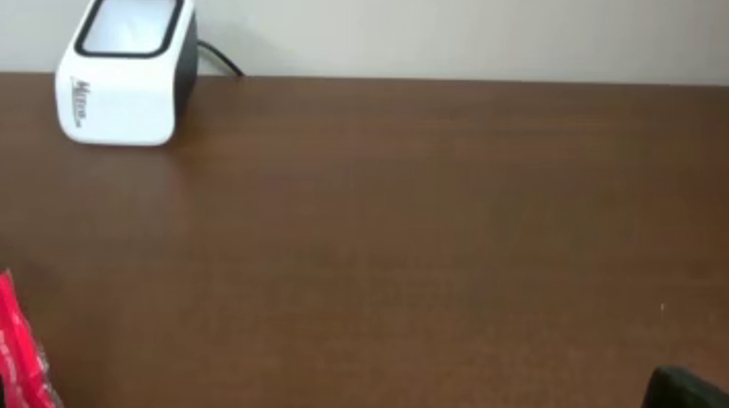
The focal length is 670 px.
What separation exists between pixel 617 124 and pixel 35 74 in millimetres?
527

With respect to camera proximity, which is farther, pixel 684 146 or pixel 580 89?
pixel 580 89

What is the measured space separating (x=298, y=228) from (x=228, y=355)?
0.112 meters

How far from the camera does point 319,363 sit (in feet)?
1.075

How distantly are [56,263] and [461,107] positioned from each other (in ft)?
1.150

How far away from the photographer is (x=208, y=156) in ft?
1.607

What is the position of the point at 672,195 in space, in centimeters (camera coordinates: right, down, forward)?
(21.1, -0.7, 47.3)

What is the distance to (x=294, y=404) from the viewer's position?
30.7 cm

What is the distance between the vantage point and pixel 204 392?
12.17 inches

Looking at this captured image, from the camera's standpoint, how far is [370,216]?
43.4 cm

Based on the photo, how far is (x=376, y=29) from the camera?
24.02 inches

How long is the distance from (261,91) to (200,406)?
1.149ft

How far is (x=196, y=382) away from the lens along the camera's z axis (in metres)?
0.313

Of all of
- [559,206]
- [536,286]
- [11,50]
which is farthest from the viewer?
[11,50]

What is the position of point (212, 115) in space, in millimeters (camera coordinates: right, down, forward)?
(-127, -74, 546)

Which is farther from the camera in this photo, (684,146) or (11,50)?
(11,50)

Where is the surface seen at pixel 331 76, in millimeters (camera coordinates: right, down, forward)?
(-32, -122, 631)

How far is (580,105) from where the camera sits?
0.592 metres

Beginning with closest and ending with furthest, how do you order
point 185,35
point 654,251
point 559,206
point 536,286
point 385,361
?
point 385,361 → point 536,286 → point 654,251 → point 559,206 → point 185,35

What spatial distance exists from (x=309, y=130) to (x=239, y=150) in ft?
0.203

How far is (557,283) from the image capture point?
0.388m

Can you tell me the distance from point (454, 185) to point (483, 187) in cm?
2.0

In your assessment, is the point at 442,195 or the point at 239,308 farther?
the point at 442,195
